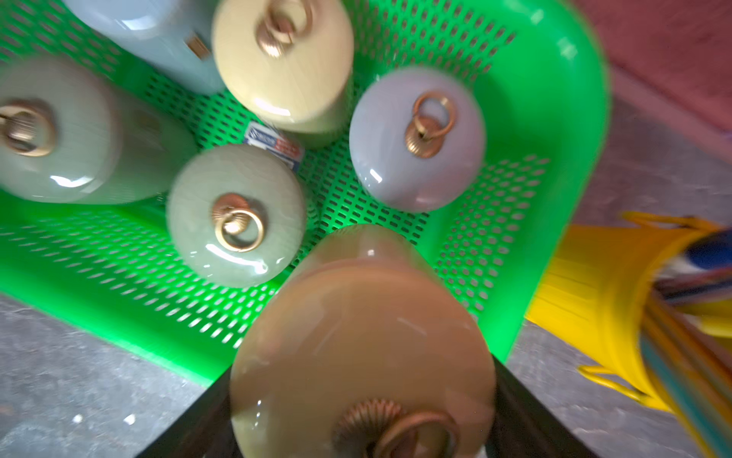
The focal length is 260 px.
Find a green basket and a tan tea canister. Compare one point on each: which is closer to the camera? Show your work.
Green basket: at (90, 263), depth ≈ 16.3 cm
Tan tea canister: at (283, 43), depth ≈ 13.8 cm
Compare the depths: 13.8 < 16.3
Answer: tan tea canister
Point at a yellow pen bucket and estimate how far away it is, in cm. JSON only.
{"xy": [591, 296], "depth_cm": 15.7}
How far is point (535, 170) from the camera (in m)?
0.164
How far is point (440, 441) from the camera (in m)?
0.066
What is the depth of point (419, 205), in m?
0.152
